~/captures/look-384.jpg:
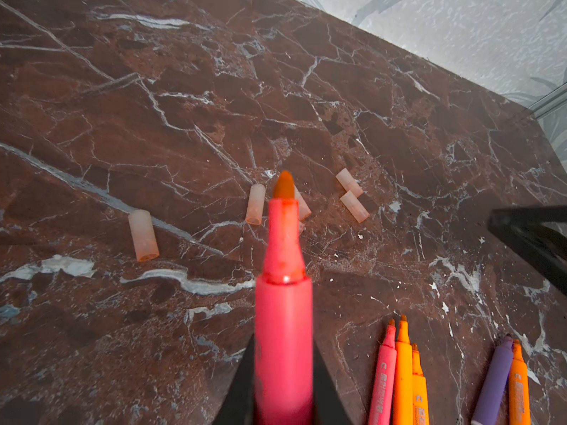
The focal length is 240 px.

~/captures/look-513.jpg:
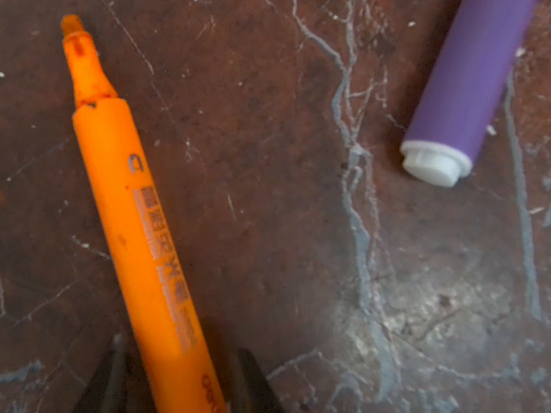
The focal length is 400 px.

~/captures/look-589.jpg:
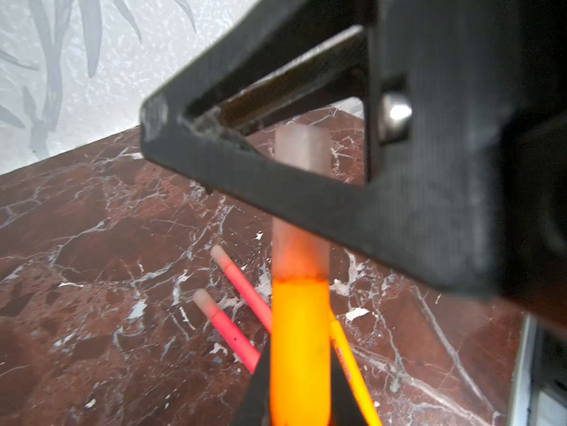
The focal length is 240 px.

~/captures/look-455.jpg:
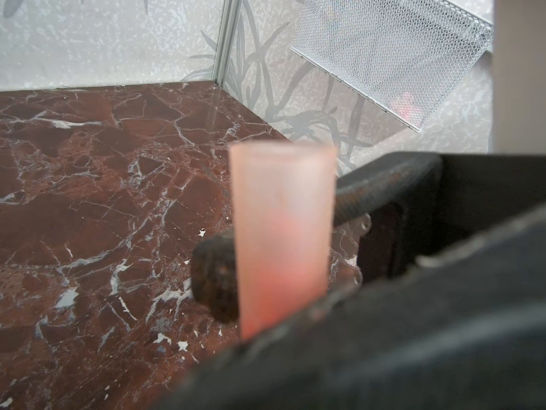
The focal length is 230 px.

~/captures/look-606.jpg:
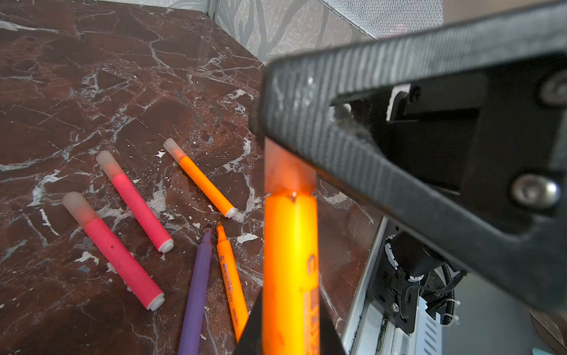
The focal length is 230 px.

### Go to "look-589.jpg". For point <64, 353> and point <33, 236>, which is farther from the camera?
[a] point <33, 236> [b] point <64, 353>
a

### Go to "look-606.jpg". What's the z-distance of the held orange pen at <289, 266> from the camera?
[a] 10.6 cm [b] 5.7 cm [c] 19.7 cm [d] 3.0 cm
b

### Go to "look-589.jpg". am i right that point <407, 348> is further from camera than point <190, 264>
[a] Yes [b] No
b

